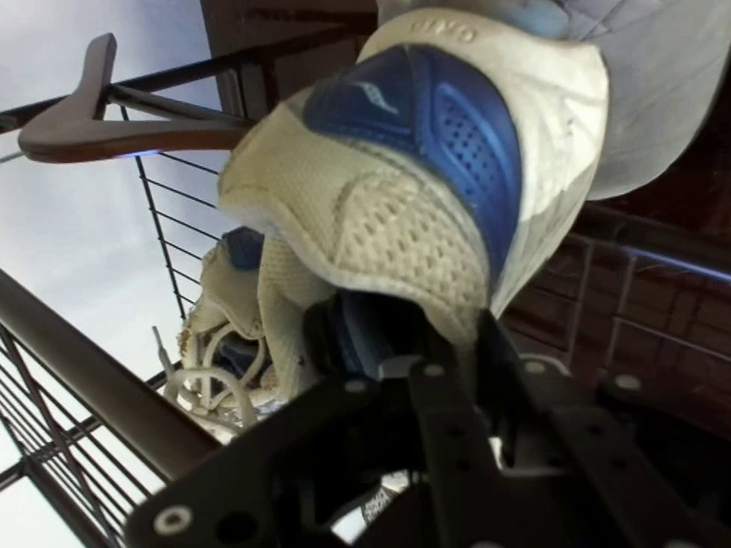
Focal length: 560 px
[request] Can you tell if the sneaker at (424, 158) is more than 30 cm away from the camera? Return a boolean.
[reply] False
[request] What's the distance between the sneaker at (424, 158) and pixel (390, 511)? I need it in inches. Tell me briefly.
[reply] Going straight from the sneaker at (424, 158) to pixel (390, 511) covers 3.4 in.
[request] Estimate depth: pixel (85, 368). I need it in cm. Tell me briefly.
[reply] Seen from the camera, pixel (85, 368) lies at a depth of 15.8 cm.
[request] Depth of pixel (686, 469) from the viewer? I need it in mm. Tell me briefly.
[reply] The camera sees pixel (686, 469) at a depth of 108 mm.
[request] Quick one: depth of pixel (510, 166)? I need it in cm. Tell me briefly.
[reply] From the viewpoint of this photo, pixel (510, 166) is 15.5 cm away.
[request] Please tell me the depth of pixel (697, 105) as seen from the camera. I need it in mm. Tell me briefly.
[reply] Pixel (697, 105) sits 293 mm from the camera.
